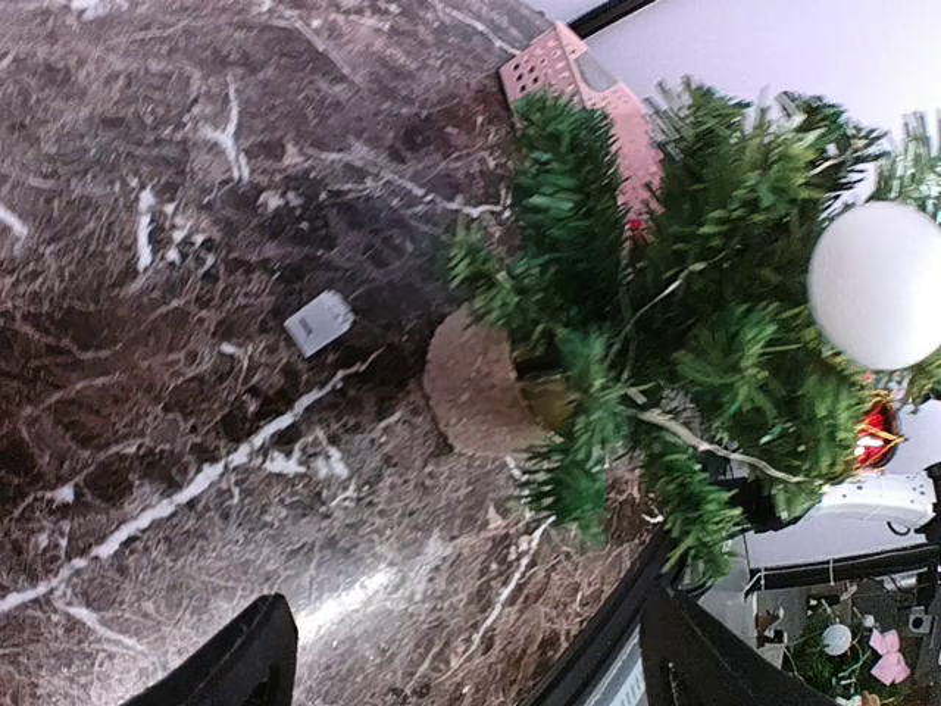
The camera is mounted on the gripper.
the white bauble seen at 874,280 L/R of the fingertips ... right
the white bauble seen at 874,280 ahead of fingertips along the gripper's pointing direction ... 1.4 in
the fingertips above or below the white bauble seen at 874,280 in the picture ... below
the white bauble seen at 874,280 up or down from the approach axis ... up
